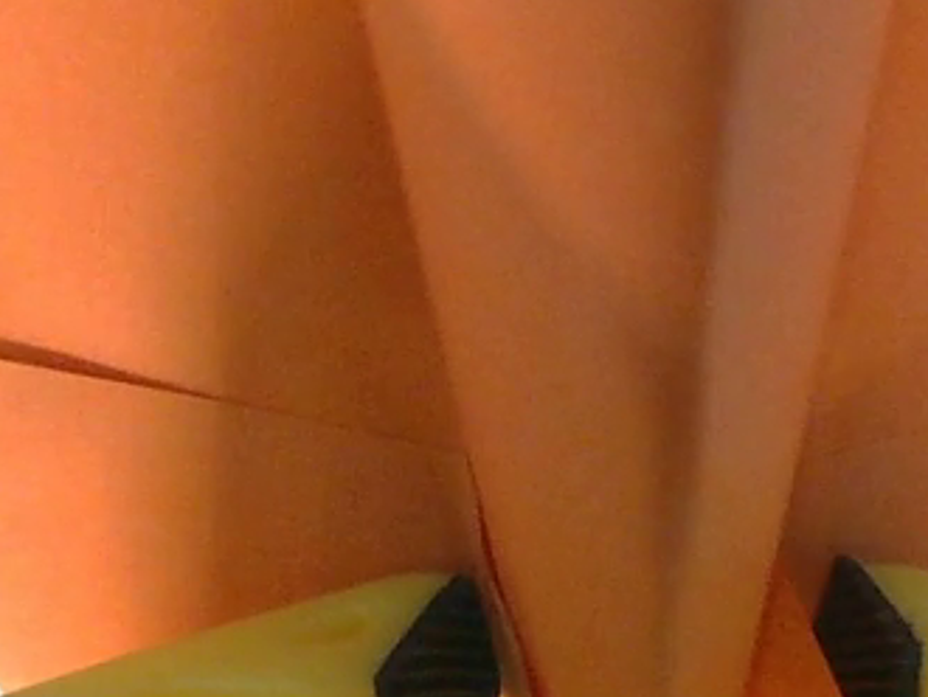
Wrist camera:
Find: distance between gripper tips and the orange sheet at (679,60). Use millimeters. approximately 49 millimeters
